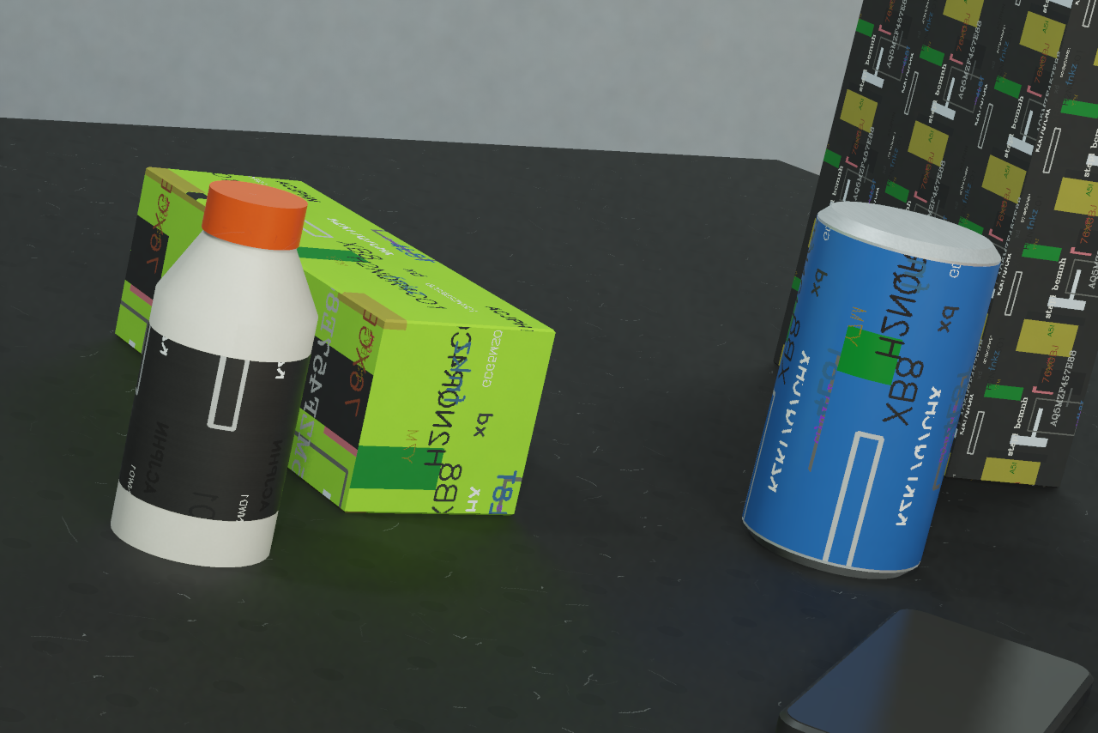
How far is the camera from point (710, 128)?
12.767 ft

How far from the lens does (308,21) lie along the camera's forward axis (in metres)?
3.950

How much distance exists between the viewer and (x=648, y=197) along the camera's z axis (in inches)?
62.96

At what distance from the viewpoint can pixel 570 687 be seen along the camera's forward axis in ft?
2.632

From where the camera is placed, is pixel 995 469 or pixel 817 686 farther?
pixel 995 469

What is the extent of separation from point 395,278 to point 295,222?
135mm

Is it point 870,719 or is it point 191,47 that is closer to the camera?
point 870,719

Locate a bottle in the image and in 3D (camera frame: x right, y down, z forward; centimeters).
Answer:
(220, 385), at (-9.8, 0.6, 81.7)

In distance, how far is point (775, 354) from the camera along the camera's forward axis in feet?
4.132

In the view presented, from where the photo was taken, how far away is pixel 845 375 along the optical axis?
0.949 m

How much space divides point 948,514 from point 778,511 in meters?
0.132

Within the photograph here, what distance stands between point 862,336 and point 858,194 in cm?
27.4

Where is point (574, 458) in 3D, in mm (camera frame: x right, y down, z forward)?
(10, 35, 1035)

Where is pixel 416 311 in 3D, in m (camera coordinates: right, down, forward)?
(-0.044, -0.018, 0.914)

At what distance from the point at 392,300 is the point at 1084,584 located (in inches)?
11.42

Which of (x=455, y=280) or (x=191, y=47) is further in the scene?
(x=191, y=47)

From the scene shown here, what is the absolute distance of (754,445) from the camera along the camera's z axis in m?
1.112

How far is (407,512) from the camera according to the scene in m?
0.925
